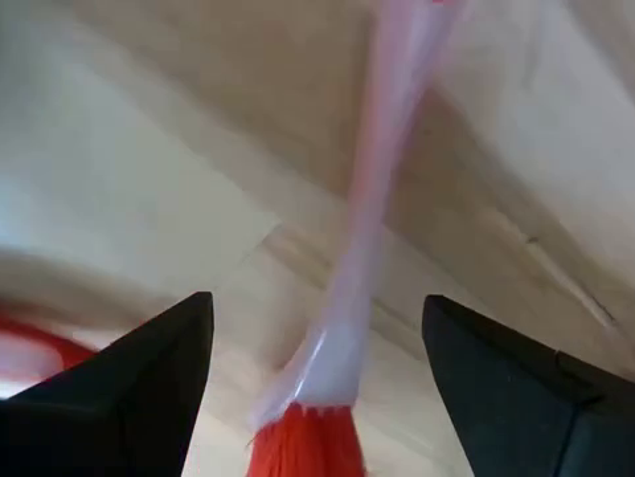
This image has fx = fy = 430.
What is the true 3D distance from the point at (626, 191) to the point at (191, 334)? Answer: The direct distance between the point at (626, 191) and the point at (191, 334) works out to 130 mm.
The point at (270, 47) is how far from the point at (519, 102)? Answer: From the point at (519, 102) to the point at (270, 47) it is 67 mm.
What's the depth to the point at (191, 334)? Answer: The point at (191, 334) sits 82 mm from the camera.
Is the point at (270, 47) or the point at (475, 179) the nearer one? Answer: In the comparison between the point at (270, 47) and the point at (475, 179), the closer to the camera is the point at (270, 47).
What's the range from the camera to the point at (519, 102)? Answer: In this image, the depth of the point at (519, 102) is roughly 117 mm.
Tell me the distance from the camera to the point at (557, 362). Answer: Along the camera's viewing axis, the point at (557, 362) is 74 mm out.
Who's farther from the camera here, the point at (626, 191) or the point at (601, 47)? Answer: Of the point at (626, 191) and the point at (601, 47), the more distant from the viewpoint is the point at (626, 191).
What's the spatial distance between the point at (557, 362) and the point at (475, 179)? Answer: The 3D distance between the point at (557, 362) and the point at (475, 179) comes to 66 mm.
